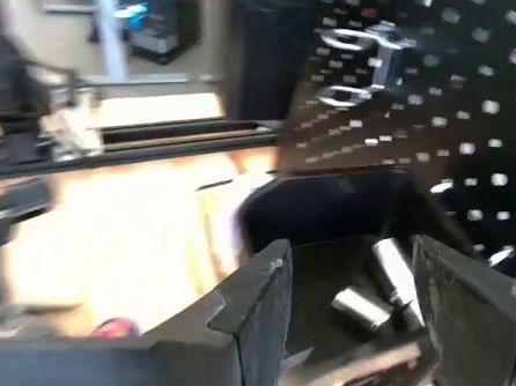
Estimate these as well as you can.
claw tip to the chrome hook near [382, 65] distance ... 171 mm
the small bin near [326, 239] lateral position vs fingertips ... left 3 mm
the small bin near [326, 239] forward offset from the fingertips along the approach axis ... 101 mm
